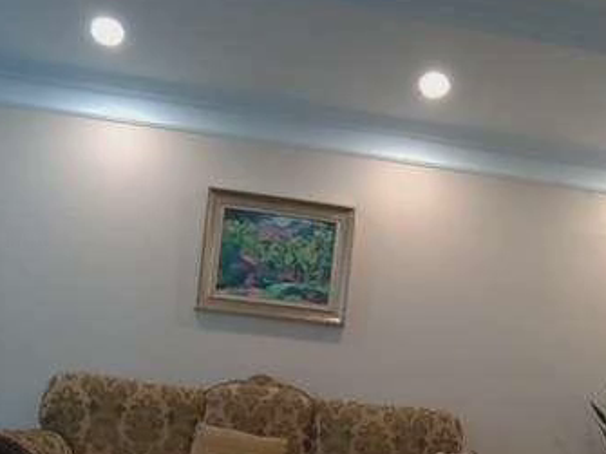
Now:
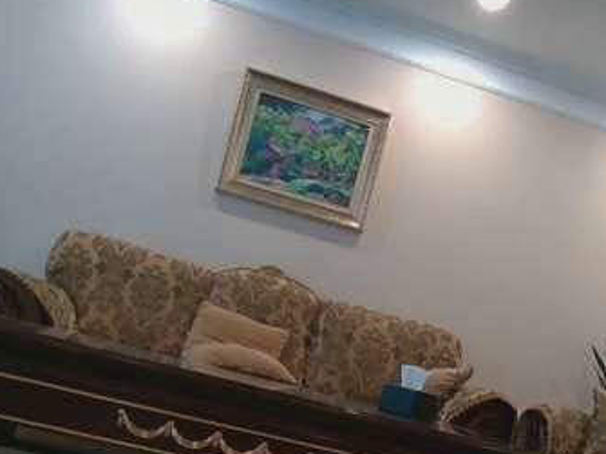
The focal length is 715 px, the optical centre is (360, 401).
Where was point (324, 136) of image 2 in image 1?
[293, 239]
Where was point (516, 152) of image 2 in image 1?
[483, 224]
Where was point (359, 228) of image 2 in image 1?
[340, 322]
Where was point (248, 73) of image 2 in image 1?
[211, 192]
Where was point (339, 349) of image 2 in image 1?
[339, 449]
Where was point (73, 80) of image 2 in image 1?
[42, 227]
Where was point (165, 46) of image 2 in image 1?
[127, 180]
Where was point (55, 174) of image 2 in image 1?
[36, 320]
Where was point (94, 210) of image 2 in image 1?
[80, 348]
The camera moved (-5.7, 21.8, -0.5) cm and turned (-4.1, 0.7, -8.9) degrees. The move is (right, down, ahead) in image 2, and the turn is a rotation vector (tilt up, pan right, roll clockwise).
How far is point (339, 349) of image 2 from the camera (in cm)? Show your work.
Same point in image 1: (339, 449)
Lens distortion: small
With the camera's turn undone = (339, 449) rotated by (4.1, -0.7, 8.9) degrees = (327, 393)
Parallax in y = 393 - 349 = 44 px
Pixels from centre = 393 - 401 = -8 px
Depth = (focal length × move down - pixels from centre × move ahead) / parallax = (715 × 21.8 - (-8) × (-0.5)) / 44 = (15587 - 4) / 44 = 15583 / 44 = 354.2 cm
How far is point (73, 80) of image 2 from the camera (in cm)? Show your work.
Same point in image 1: (42, 227)
Lens distortion: too large to triangulate
Estimated depth ≈ 355.8 cm
